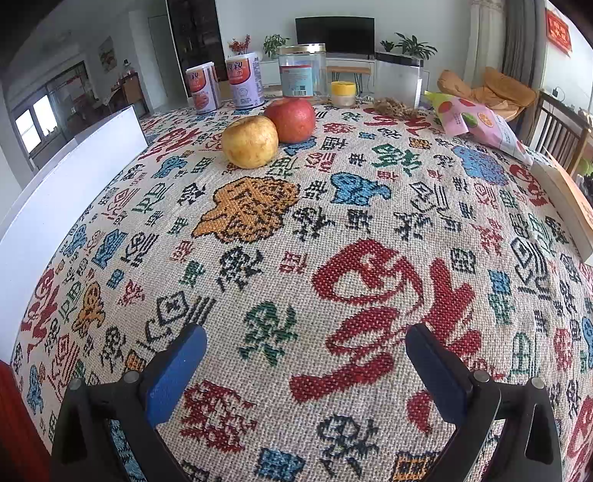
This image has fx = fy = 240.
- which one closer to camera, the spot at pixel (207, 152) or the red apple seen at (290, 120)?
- the red apple seen at (290, 120)
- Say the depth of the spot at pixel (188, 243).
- 7.4 inches
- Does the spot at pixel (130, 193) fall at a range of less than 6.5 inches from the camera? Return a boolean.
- false
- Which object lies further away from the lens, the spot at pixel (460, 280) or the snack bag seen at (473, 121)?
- the snack bag seen at (473, 121)
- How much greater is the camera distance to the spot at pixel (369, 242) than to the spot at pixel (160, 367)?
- 4.0 inches
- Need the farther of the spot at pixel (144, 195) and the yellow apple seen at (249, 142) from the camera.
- the spot at pixel (144, 195)
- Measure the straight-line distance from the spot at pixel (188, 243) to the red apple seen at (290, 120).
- 6.9 inches
